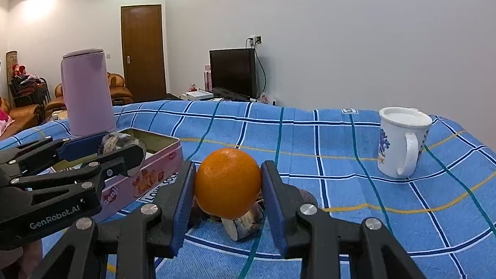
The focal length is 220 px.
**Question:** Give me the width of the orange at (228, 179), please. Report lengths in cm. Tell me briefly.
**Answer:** The estimated width of the orange at (228, 179) is 3 cm.

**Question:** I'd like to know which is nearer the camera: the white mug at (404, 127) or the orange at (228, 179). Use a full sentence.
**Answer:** Of the orange at (228, 179) and the white mug at (404, 127), the one nearer the lens is the orange.

